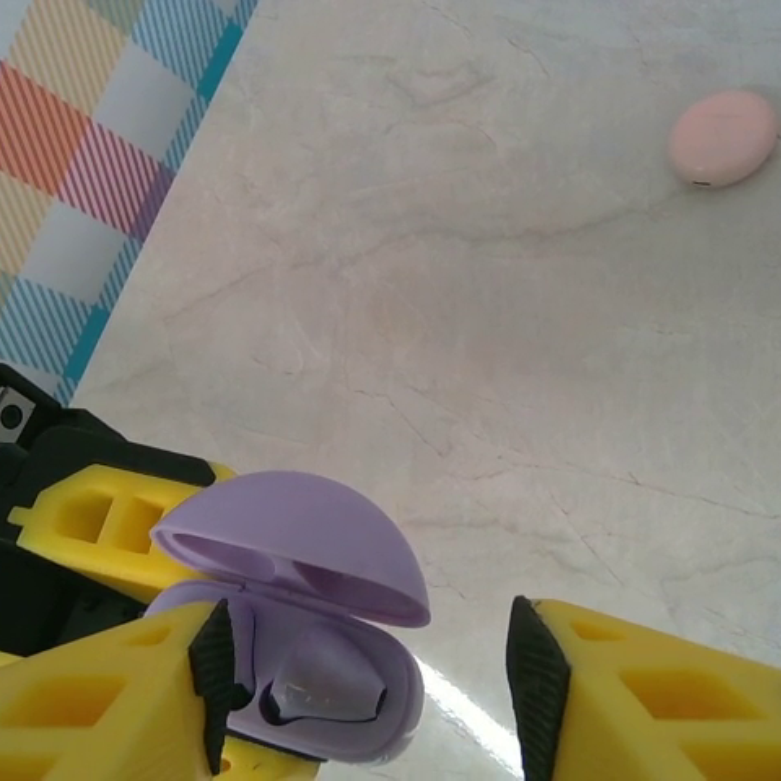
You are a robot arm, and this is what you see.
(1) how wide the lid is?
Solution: 20 mm.
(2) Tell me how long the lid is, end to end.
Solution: 39 mm.
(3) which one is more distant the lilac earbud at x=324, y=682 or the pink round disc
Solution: The pink round disc.
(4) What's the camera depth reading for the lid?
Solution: 95 mm.
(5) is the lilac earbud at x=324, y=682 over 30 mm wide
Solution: No.
